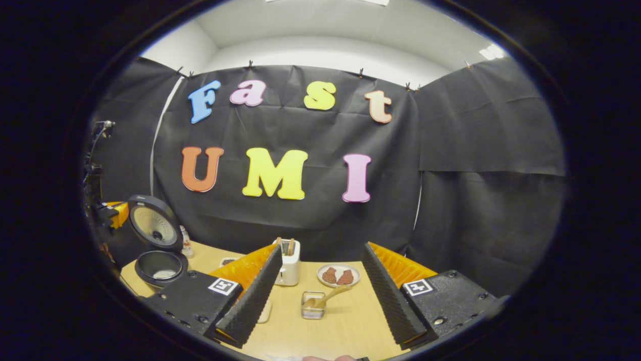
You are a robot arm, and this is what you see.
The surface at column 353, row 239 sits 91.9 centimeters from the camera.
Depth-wise, of the surface at column 211, row 139 and the surface at column 345, row 294, the nearer is the surface at column 345, row 294.
The Euclidean distance from the surface at column 304, row 238 to the surface at column 350, row 190 measures 41.4 centimeters.
The depth of the surface at column 350, row 190 is 91.4 centimeters.
Looking through the camera, the surface at column 370, row 124 is about 94.6 centimeters away.
In this image, the depth of the surface at column 389, row 123 is roughly 95.2 centimeters.
The z-distance from the camera to the surface at column 304, row 238 is 88.5 centimeters.
